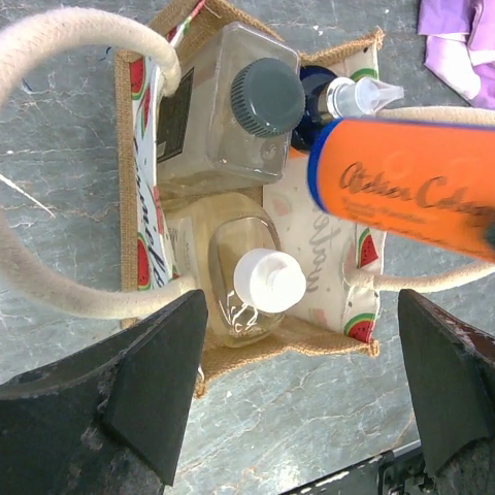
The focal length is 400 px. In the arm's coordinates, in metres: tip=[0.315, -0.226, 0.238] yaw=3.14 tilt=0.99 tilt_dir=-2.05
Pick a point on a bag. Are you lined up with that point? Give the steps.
Bag: pixel (279, 338)
Spot straight below the gripper: (232, 282)
Gap right in the image ≈ 0.043 m
Gap up in the image ≈ -0.041 m
Image right, in the arm's axes = (cos(yaw), sin(yaw)) = (cos(3.14), sin(3.14)) = (-1.000, 0.002)
Image up, in the arm's axes = (-sin(yaw), cos(yaw)) = (-0.002, -1.000)
Move = gap right × image right + gap up × image up = 0.043 × (-1.000, 0.002) + (-0.041) × (-0.002, -1.000) = (-0.043, 0.041) m
Goal = tip + move = (0.315, -0.226) + (-0.043, 0.041) = (0.272, -0.185) m
Length of the move = √((-0.043)² + 0.041²) = 0.059 m
Lined up (within 0.02 m)? 0.059 ≥ 0.02, so no
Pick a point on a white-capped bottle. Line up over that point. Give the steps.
White-capped bottle: pixel (269, 281)
Spot straight below the gripper: (232, 282)
Gap right in the image ≈ 0.011 m
Gap up in the image ≈ 0.002 m
Image right, in the arm's axes = (cos(yaw), sin(yaw)) = (cos(3.14), sin(3.14)) = (-1.000, 0.002)
Image up, in the arm's axes = (-sin(yaw), cos(yaw)) = (-0.002, -1.000)
Move = gap right × image right + gap up × image up = 0.011 × (-1.000, 0.002) + 0.002 × (-0.002, -1.000) = (-0.011, -0.002) m
Goal = tip + move = (0.315, -0.226) + (-0.011, -0.002) = (0.304, -0.228) m
Length of the move = √((-0.011)² + (-0.002)²) = 0.011 m
Already lined up (within 0.02 m)? 0.011 < 0.02, so yes
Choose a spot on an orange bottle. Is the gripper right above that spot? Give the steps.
Orange bottle: pixel (455, 191)
Spot straight below the gripper: (232, 282)
Gap right in the image ≈ 0.055 m
Gap up in the image ≈ 0.040 m
Image right, in the arm's axes = (cos(yaw), sin(yaw)) = (cos(3.14), sin(3.14)) = (-1.000, 0.002)
Image up, in the arm's axes = (-sin(yaw), cos(yaw)) = (-0.002, -1.000)
Move = gap right × image right + gap up × image up = 0.055 × (-1.000, 0.002) + 0.040 × (-0.002, -1.000) = (-0.055, -0.040) m
Goal = tip + move = (0.315, -0.226) + (-0.055, -0.040) = (0.260, -0.266) m
Length of the move = √((-0.055)² + (-0.040)²) = 0.068 m
Lined up (within 0.02 m)? 0.068 ≥ 0.02, so no
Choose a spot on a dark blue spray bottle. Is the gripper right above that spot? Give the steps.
Dark blue spray bottle: pixel (357, 98)
Spot straight below the gripper: (232, 282)
Gap right in the image ≈ 0.069 m
Gap up in the image ≈ 0.098 m
Image right, in the arm's axes = (cos(yaw), sin(yaw)) = (cos(3.14), sin(3.14)) = (-1.000, 0.002)
Image up, in the arm's axes = (-sin(yaw), cos(yaw)) = (-0.002, -1.000)
Move = gap right × image right + gap up × image up = 0.069 × (-1.000, 0.002) + 0.098 × (-0.002, -1.000) = (-0.069, -0.098) m
Goal = tip + move = (0.315, -0.226) + (-0.069, -0.098) = (0.246, -0.324) m
Length of the move = √((-0.069)² + (-0.098)²) = 0.120 m
Lined up (within 0.02 m)? 0.120 ≥ 0.02, so no
